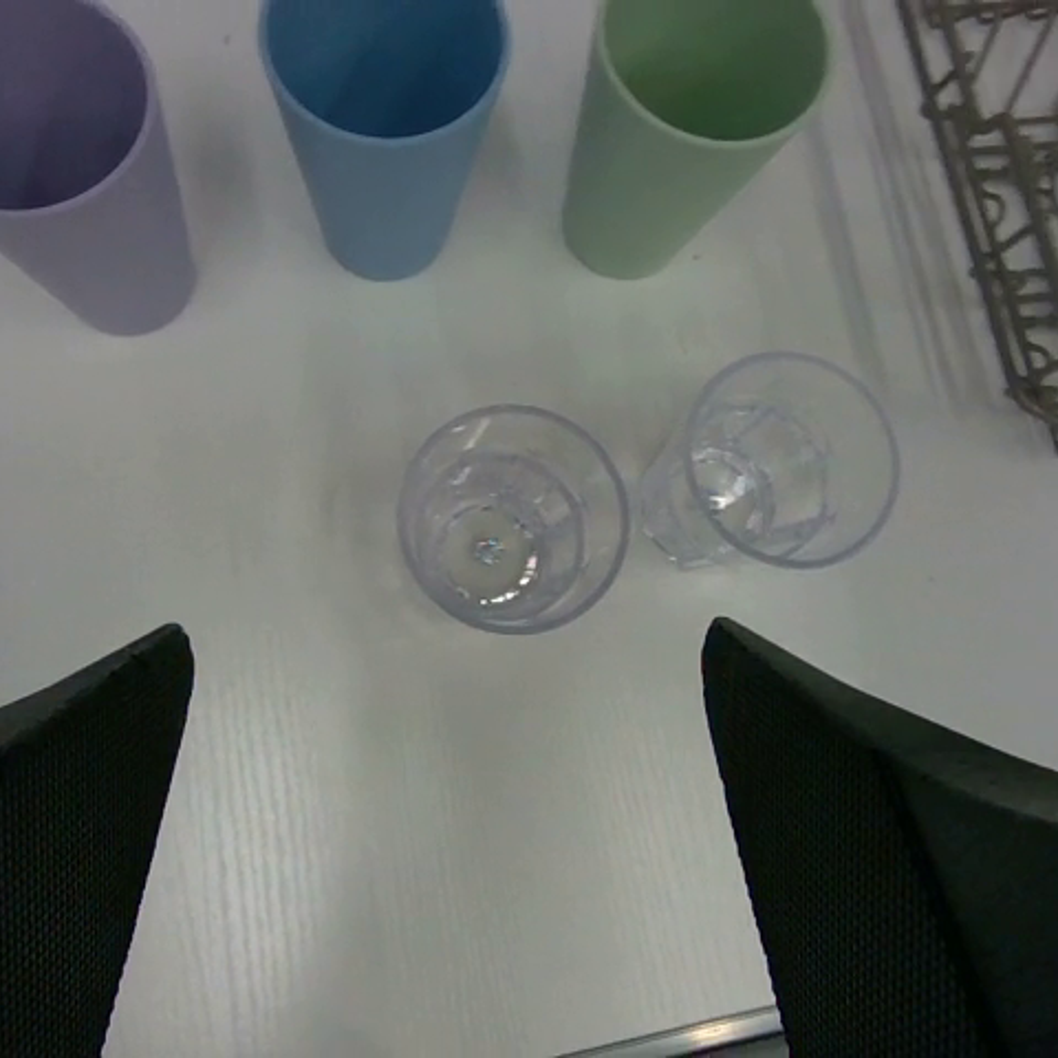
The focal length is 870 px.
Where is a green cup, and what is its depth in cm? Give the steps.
Pixel: (697, 89)
Opposite edges: (579, 115), (777, 150)
Size in the image = √((777 - 579)² + (150 - 115)²) = 201 px
Actual size ≈ 7.6 cm
Depth = focal length · actual size / size in the image = 870 · 7.6 / 201 = 32.9 cm
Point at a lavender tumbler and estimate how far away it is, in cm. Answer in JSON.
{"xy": [23, 111], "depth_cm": 32.6}
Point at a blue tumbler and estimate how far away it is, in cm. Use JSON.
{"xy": [384, 87], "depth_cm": 36.2}
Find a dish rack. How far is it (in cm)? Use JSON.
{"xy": [1032, 82], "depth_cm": 45.9}
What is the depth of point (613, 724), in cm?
38.4
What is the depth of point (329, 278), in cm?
41.2
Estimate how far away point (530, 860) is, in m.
0.37
